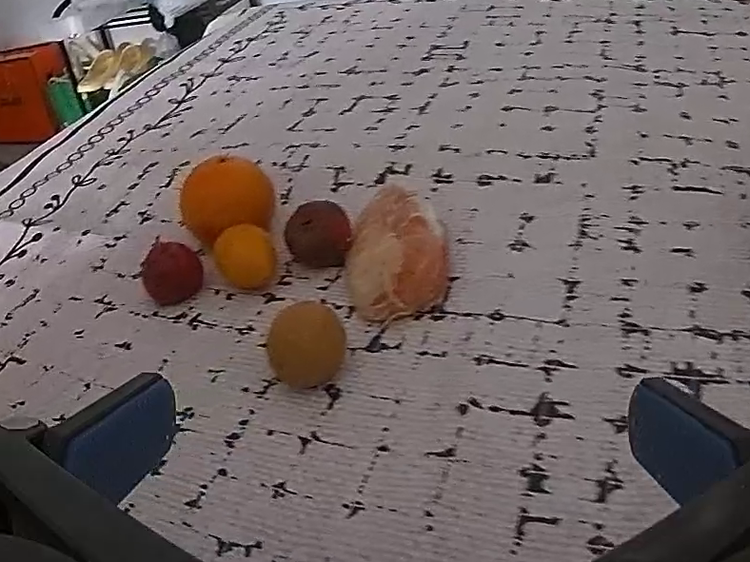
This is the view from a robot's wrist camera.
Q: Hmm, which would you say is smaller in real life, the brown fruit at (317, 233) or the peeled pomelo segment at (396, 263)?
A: brown fruit
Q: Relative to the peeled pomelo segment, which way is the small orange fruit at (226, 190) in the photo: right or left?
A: left
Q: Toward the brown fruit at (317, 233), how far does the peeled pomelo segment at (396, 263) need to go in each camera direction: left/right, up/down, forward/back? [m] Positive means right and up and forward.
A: -0.030, 0.010, 0.026
